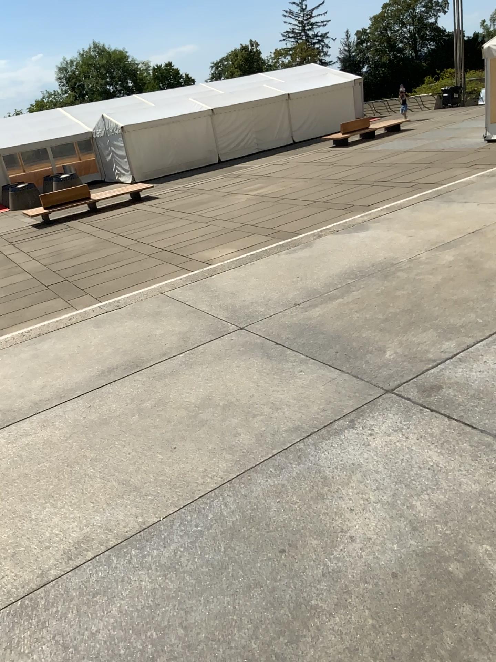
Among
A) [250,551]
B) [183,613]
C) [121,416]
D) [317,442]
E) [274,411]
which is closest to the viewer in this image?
[183,613]

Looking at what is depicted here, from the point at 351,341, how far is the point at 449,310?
69cm

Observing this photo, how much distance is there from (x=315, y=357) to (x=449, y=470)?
1187mm

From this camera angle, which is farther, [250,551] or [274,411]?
[274,411]

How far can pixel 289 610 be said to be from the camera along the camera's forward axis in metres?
1.64

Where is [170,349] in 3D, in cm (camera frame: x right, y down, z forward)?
(-52, 17, 374)

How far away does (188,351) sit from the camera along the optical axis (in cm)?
362

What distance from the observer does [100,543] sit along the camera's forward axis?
6.78 feet

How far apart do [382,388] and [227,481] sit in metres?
0.94

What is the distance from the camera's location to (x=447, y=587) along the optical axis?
1.63 m

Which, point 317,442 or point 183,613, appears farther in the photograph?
point 317,442

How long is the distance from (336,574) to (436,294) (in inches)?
92.2

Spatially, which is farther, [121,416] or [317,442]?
[121,416]

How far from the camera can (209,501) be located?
2.18 metres

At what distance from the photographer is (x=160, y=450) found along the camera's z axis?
2.60 metres

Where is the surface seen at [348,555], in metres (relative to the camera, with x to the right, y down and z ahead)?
(0.34, 0.77, 1.80)

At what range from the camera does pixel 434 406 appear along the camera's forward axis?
250 centimetres

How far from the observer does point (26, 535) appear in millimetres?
2201

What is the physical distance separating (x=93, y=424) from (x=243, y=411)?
2.71 feet

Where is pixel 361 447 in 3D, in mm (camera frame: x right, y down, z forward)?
(492, 529, 2332)

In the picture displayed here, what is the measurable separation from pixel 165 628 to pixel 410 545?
0.82 metres

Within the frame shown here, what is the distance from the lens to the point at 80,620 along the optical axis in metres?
1.75

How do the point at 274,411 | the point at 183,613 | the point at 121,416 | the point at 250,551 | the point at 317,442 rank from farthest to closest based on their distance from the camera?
the point at 121,416 > the point at 274,411 > the point at 317,442 > the point at 250,551 > the point at 183,613
